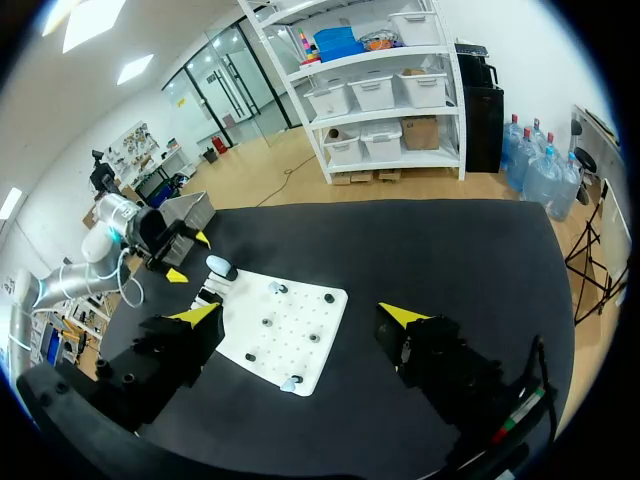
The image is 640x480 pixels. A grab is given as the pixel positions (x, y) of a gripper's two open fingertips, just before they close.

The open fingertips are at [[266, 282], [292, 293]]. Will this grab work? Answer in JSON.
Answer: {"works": true}

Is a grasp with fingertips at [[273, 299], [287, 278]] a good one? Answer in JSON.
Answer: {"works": true}

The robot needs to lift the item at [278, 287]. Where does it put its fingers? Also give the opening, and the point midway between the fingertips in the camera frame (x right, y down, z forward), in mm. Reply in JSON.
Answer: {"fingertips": [[271, 303], [288, 273]], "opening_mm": 58, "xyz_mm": [-44, 89, 331]}

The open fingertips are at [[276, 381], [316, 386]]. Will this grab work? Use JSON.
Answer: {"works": true}

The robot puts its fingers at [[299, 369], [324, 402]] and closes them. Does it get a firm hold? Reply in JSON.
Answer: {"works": false, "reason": "slips"}

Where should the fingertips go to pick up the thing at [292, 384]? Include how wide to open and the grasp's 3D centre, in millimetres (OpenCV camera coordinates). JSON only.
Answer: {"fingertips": [[283, 381], [309, 386]], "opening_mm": 35, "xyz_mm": [-14, 186, 212]}

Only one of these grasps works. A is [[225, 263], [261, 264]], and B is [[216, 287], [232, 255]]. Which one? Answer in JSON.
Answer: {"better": "B", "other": "finger_hits_object"}

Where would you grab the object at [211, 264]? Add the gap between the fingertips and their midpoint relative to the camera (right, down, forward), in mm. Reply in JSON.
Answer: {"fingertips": [[219, 281], [228, 260]], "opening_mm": 49, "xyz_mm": [-155, 70, 369]}

